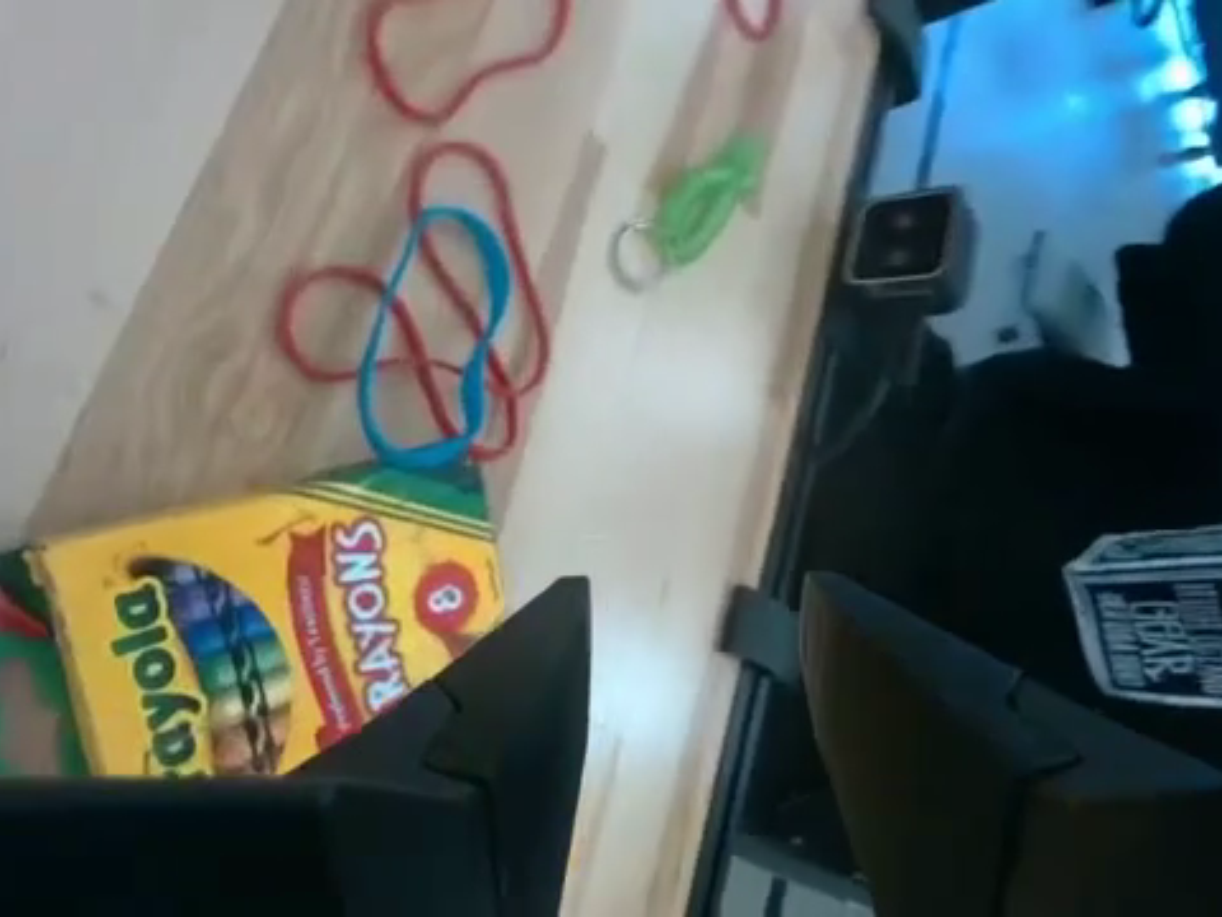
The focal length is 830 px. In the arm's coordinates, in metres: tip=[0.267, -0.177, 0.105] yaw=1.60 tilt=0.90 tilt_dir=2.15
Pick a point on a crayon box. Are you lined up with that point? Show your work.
Crayon box: pixel (248, 635)
Spot straight below the gripper: (327, 578)
Gap right in the picture: about -0.017 m
Gap up in the picture: about -0.011 m
Picture right, in the arm's axes = (cos(yaw), sin(yaw)) = (cos(1.60), sin(1.60)) = (-0.029, 1.000)
Picture up, in the arm's axes = (-sin(yaw), cos(yaw)) = (-1.000, -0.029)
Move = gap right * picture right + gap up * picture up = -0.017 * (-0.029, 1.000) + (-0.011) * (-1.000, -0.029) = (0.011, -0.017) m
New position = tip + move = (0.267, -0.177) + (0.011, -0.017) = (0.278, -0.194) m
Length of the move = sqrt(0.011^2 + (-0.017)^2) = 0.02025 m
Lined up (within 0.02 m)? 0.02025 >= 0.02, so no
